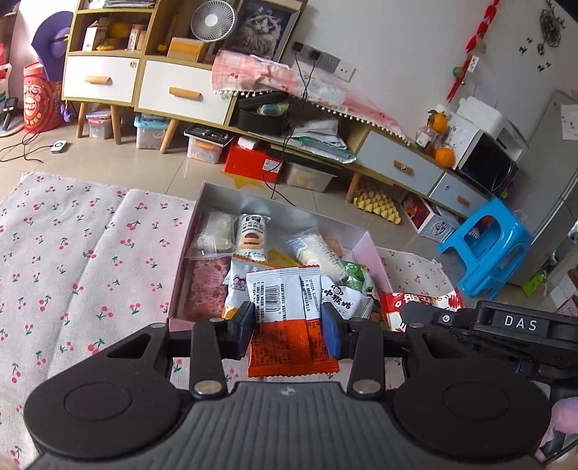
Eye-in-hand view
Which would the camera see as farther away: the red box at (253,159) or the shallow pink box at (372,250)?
The red box
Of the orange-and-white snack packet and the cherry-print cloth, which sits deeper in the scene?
The cherry-print cloth
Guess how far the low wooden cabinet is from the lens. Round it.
76 cm
